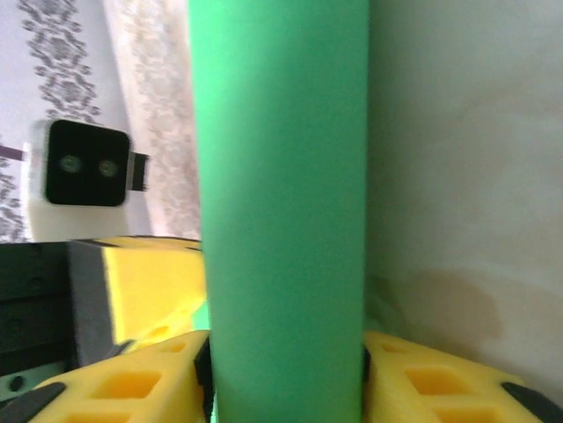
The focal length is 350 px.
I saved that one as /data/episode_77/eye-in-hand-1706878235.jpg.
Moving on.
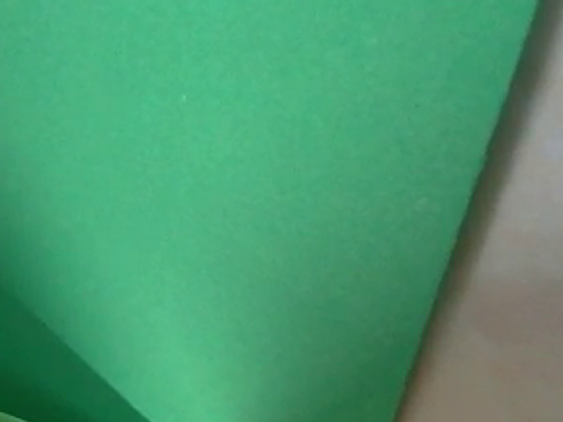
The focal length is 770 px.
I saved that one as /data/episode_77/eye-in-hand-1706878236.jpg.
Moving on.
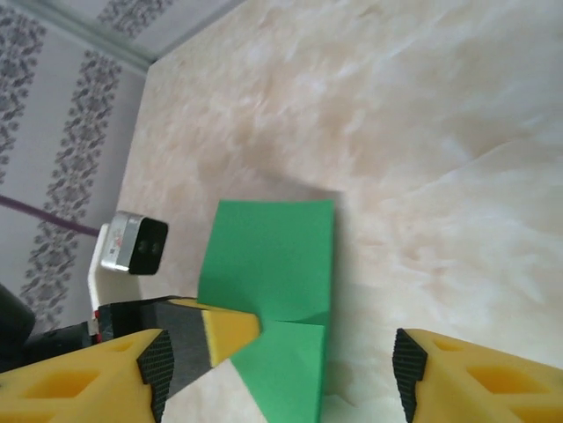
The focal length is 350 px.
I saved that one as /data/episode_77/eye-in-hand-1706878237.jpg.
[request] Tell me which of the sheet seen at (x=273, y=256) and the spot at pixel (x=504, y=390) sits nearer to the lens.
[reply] The spot at pixel (x=504, y=390).
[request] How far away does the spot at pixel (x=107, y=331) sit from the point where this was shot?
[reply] Approx. 207 mm.
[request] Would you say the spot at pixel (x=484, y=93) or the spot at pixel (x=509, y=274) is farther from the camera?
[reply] The spot at pixel (x=484, y=93).
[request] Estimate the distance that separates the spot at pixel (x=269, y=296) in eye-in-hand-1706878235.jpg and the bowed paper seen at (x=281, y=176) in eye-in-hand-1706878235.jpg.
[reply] Approx. 24 mm.
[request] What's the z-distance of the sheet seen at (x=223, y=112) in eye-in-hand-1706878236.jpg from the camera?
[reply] Approx. 80 mm.
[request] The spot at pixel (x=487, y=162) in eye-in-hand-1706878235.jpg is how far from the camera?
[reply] Approx. 67 mm.
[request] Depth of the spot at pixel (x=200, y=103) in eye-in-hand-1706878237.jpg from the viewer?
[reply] Approx. 498 mm.
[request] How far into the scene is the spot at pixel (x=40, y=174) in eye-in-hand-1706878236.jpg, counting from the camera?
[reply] Approx. 105 mm.
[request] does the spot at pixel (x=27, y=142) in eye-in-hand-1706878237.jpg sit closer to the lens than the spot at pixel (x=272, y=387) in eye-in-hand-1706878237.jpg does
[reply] No.
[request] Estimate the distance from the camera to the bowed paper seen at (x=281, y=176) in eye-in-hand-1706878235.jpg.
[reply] Approx. 64 mm.
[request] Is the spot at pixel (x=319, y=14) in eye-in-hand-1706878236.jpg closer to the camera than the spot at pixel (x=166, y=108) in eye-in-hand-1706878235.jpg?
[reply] Yes.
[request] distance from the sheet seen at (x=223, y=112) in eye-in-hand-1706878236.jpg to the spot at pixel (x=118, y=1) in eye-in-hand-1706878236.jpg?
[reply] Approx. 20 mm.
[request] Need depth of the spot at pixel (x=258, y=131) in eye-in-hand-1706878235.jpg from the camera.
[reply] Approx. 63 mm.
